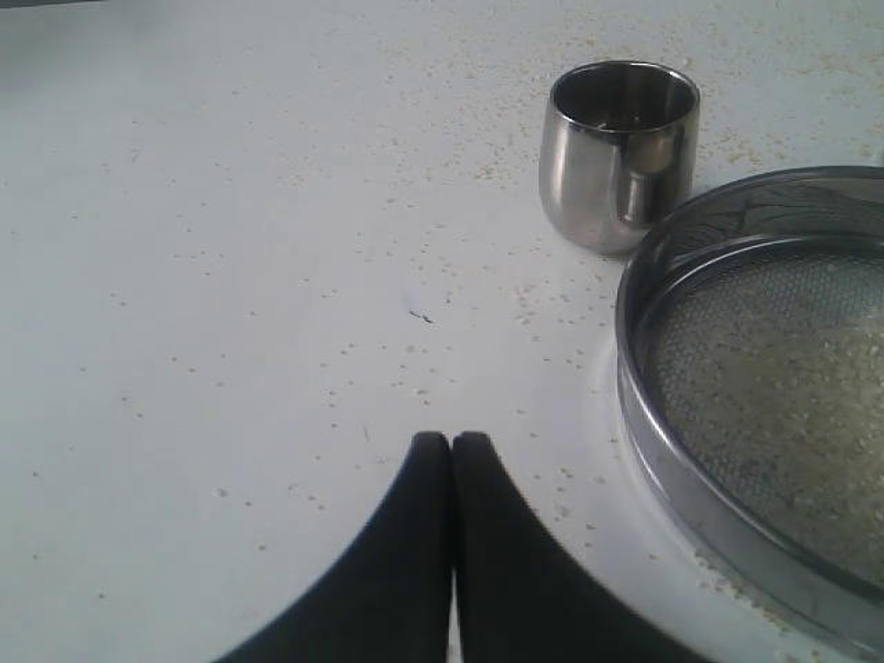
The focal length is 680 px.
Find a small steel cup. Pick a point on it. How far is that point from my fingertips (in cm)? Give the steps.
Where the fingertips would meet: at (450, 482), depth ≈ 12.0 cm
Small steel cup: at (618, 151), depth ≈ 29.2 cm
Ahead = object depth − fingertip depth = 29.2 − 12.0 = 17.2 cm
Right of the fingertips ≈ 7.4 cm
Down from the fingertips ≈ -9.6 cm
Distance = √(ahead² + right² + down²) = √(17.2² + 7.4² + (-9.6)²) = 21.0 cm
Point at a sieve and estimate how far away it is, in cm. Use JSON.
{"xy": [750, 297], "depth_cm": 31.1}
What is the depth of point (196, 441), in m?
0.277
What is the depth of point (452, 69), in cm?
49.8
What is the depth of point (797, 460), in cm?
25.0
